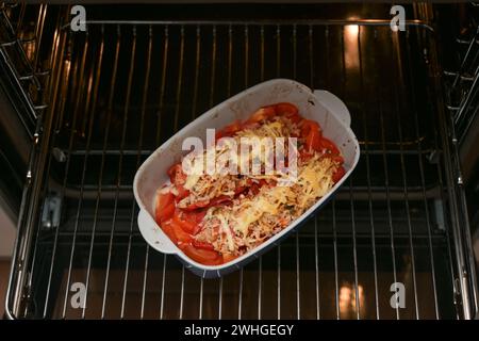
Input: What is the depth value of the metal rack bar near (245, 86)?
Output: 117.3cm
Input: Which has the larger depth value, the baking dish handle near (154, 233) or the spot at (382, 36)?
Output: The spot at (382, 36)
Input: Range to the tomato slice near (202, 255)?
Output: 101.5cm
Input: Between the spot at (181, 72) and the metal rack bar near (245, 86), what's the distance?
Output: 8.1cm
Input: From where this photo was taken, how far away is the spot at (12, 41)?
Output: 104.4cm
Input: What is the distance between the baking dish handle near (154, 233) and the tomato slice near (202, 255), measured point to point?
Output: 5.4cm
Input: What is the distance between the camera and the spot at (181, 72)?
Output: 119.4cm
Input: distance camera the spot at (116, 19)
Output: 125.0cm
